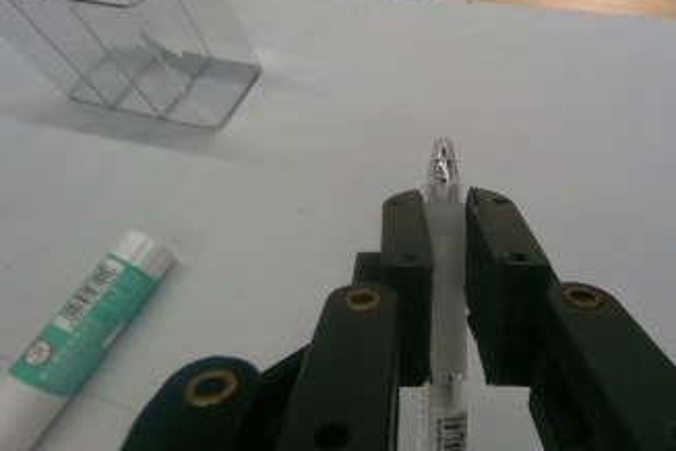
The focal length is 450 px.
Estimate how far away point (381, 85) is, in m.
0.28
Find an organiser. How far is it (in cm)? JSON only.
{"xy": [120, 21], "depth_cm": 20.7}
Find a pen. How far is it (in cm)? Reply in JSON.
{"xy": [439, 394], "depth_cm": 9.4}
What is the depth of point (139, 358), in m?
0.20
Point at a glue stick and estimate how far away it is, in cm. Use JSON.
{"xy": [19, 406], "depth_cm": 17.2}
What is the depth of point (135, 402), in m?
0.19
